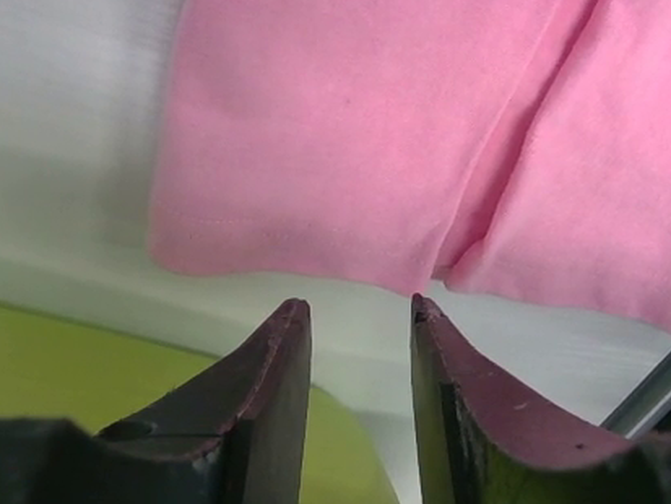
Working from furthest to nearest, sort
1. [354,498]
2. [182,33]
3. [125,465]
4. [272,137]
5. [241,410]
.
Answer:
[354,498] → [272,137] → [182,33] → [241,410] → [125,465]

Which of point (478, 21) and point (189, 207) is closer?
point (478, 21)

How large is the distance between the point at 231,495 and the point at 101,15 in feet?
0.469

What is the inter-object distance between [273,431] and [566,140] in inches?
5.89

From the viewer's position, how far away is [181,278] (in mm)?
227

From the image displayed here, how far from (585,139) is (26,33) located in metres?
0.165

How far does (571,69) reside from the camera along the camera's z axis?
0.596 feet

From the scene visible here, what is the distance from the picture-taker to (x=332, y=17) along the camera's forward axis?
6.65 inches

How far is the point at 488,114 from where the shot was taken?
0.622 feet

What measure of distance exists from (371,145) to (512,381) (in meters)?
0.113

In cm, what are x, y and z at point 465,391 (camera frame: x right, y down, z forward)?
(1.8, 2.0, 9.0)

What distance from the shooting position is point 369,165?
0.199 metres

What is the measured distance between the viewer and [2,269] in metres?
0.216

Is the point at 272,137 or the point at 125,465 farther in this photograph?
the point at 272,137

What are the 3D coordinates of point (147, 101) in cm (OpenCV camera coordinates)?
(-5.4, -4.3, 18.1)

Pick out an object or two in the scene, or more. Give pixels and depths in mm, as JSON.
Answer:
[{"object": "pink hem", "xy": [478, 54], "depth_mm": 178}]

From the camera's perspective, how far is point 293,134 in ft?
0.624

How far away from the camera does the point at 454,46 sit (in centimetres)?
17.6
